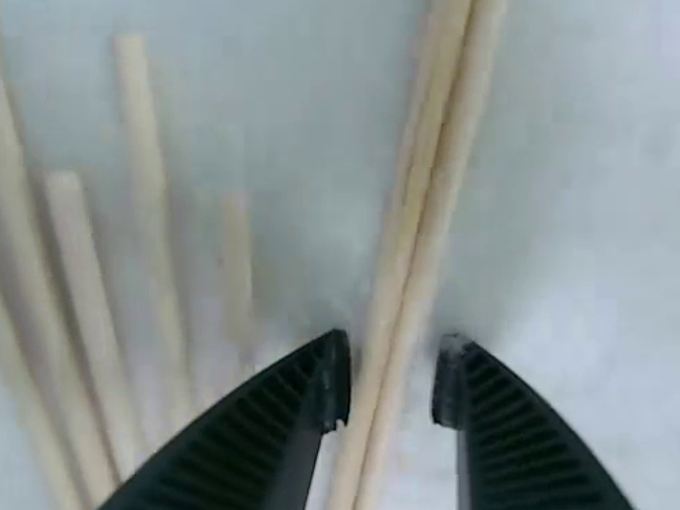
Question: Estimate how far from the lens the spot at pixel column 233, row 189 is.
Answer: around 12.9 cm

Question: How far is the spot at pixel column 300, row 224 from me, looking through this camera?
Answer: around 13.1 cm

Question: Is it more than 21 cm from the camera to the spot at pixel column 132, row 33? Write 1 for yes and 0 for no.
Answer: 0

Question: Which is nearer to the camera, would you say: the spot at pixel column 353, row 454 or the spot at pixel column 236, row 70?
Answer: the spot at pixel column 236, row 70

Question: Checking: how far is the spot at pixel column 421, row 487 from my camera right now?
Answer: around 15.2 cm

